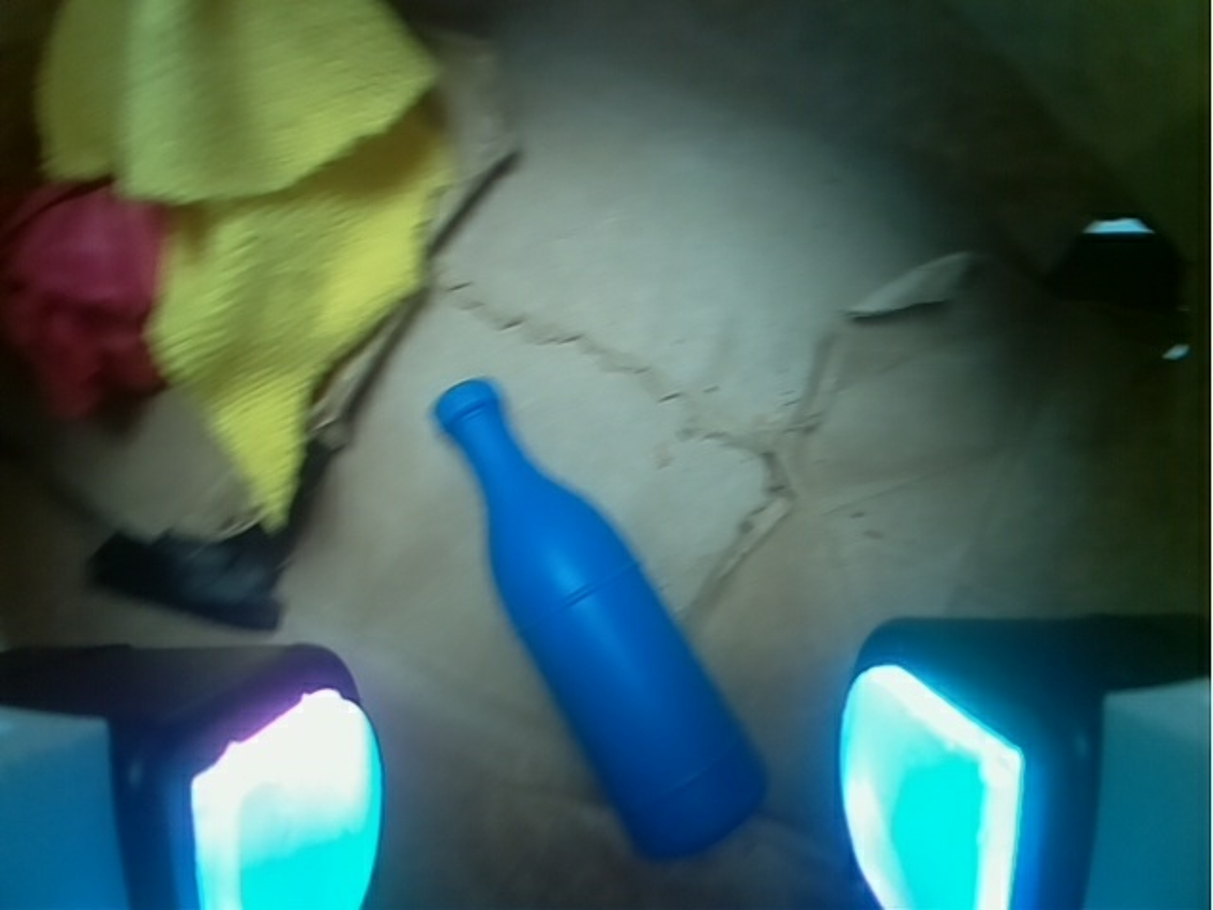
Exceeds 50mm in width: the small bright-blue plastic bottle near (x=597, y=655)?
nope
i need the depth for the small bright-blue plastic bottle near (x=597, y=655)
12.9cm
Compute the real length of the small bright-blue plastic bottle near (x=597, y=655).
11.4cm
